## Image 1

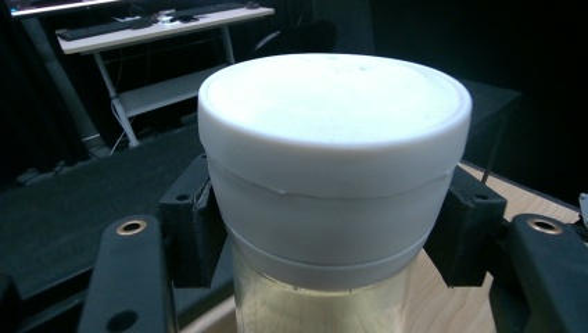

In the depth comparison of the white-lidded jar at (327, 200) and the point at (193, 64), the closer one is the white-lidded jar at (327, 200).
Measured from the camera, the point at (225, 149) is 6 centimeters away.
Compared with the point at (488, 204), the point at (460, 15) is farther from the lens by 82 centimeters.
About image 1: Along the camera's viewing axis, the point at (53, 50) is 167 centimeters out.
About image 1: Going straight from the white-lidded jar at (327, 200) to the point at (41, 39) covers 222 centimeters.
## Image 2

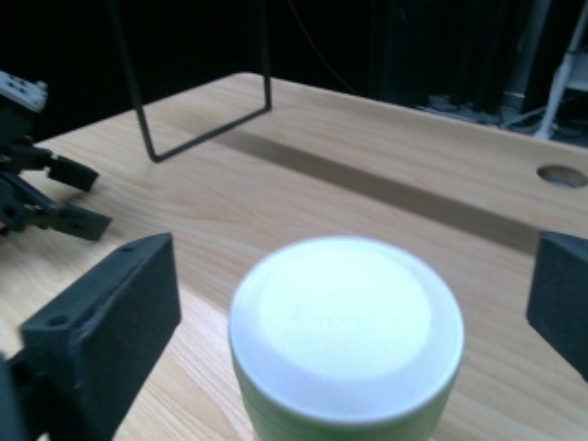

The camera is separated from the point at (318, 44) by 149 centimeters.
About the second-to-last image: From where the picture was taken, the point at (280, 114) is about 6 centimeters away.
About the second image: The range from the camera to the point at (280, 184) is 34 centimeters.
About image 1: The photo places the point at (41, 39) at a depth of 164 centimeters.
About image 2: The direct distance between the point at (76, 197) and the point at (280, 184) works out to 17 centimeters.
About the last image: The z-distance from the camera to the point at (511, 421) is 17 centimeters.
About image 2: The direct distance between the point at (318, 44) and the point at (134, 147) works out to 126 centimeters.
